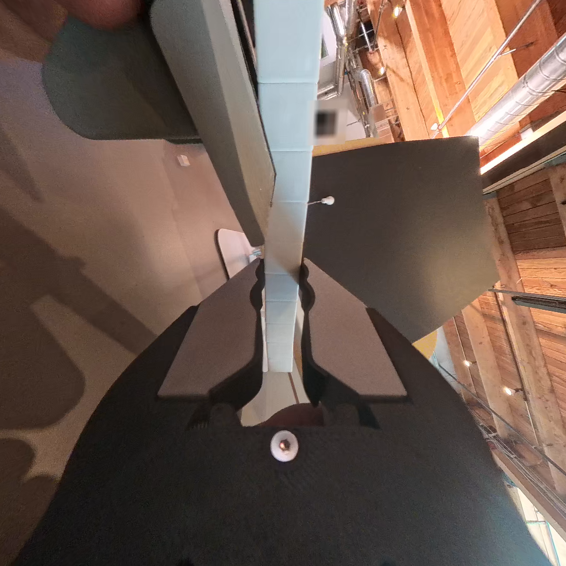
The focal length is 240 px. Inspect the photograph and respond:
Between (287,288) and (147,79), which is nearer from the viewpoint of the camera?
(147,79)

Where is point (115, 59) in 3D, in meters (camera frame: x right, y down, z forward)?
(-0.045, -0.061, 0.064)

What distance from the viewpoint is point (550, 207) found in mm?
2709

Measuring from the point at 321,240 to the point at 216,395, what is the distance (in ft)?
0.835

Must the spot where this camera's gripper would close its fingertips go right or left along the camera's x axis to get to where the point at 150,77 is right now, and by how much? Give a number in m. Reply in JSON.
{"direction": "left", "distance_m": 0.036}

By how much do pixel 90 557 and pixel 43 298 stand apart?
12.4 cm

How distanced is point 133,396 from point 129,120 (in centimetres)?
7.9

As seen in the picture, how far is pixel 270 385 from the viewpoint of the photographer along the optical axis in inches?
14.75

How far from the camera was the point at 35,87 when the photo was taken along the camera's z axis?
142 mm

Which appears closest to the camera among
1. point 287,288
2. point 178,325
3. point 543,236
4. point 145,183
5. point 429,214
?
point 178,325

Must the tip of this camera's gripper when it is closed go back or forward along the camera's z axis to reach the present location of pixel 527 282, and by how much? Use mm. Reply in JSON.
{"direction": "forward", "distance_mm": 3151}

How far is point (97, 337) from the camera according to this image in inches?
5.39

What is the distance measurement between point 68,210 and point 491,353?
6.246m

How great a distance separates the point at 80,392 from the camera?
0.397 feet

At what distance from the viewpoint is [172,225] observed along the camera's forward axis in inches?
9.43

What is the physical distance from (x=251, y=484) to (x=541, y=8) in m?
4.114

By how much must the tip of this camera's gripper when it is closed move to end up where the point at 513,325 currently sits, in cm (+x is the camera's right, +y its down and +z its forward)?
(337.7, 63.3, 331.8)

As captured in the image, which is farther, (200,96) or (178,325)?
(178,325)

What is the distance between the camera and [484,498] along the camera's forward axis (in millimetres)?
46

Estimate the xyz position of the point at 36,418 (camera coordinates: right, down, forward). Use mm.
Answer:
(-106, 59, 102)

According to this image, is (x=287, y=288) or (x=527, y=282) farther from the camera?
(x=527, y=282)

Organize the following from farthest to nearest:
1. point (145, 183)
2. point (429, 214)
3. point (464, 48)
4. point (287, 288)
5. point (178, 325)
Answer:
point (464, 48)
point (429, 214)
point (145, 183)
point (287, 288)
point (178, 325)

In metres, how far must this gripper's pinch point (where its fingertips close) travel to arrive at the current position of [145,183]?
0.160

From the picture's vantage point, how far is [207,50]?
5.5cm

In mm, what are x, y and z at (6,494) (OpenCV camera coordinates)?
(-103, 79, 89)

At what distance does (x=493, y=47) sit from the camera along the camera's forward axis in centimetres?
281.3

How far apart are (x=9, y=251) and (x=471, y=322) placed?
5.980 meters
